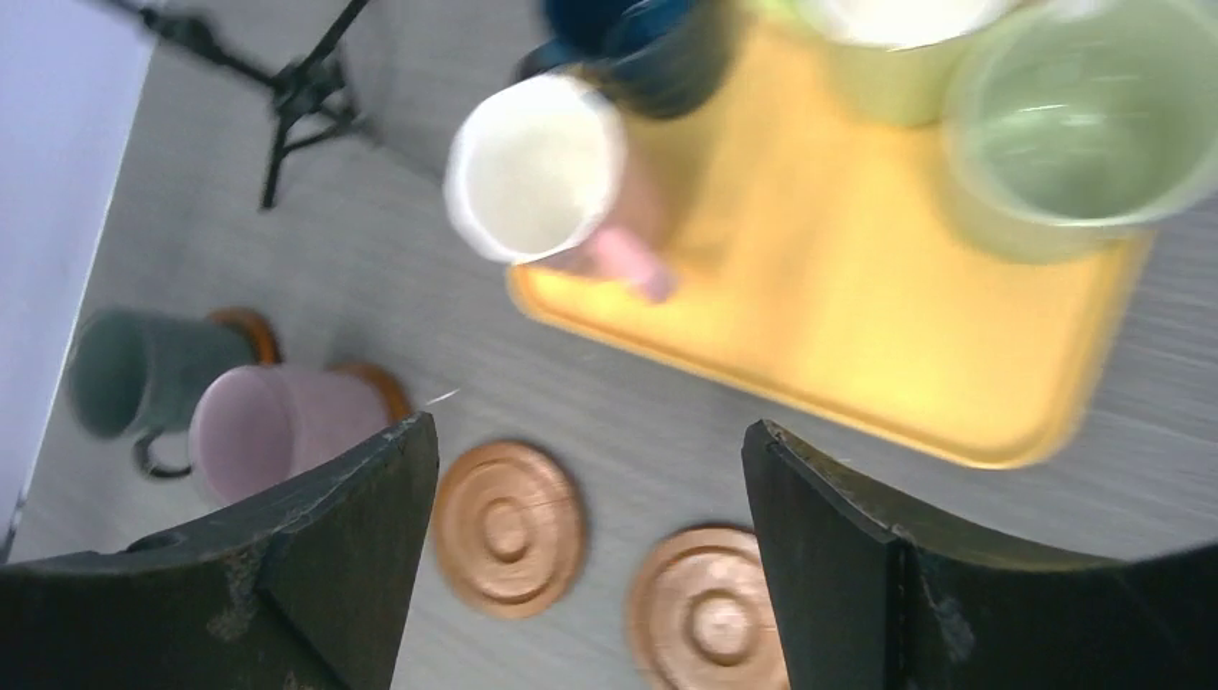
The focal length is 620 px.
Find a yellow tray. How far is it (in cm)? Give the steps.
Pixel: (843, 312)
Edge pixels: (658, 172), (1107, 350)
Size in the image = sqrt((1107 - 658)^2 + (350 - 172)^2) = 483 px
Actual size ≈ 24.2 cm
Distance = focal length * actual size / size in the image = 620 * 24.2 / 483 = 31.1 cm
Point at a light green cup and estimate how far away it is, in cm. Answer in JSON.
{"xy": [1080, 128], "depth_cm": 28.2}
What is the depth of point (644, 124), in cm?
37.5
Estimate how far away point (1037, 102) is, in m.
0.278
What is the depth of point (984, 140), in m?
0.293
